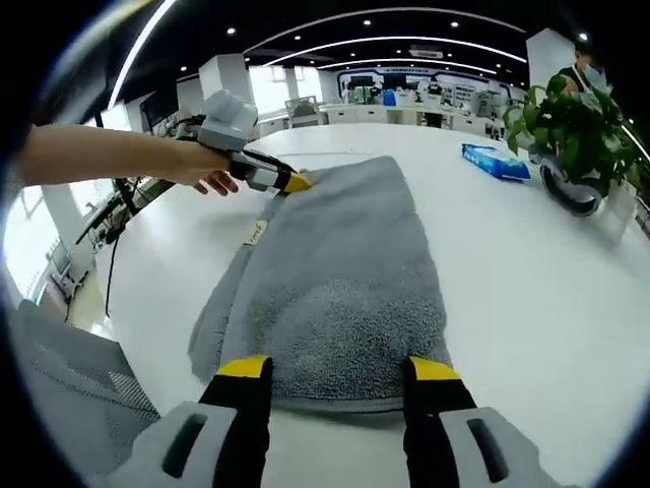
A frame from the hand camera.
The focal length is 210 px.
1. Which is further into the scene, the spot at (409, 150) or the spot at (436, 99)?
Probably the spot at (436, 99).
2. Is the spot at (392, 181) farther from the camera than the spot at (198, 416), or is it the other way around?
I think the spot at (392, 181).
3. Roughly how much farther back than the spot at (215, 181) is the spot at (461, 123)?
Approximately 1.488 m.
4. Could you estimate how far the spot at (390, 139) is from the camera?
Depth: 0.558 m.
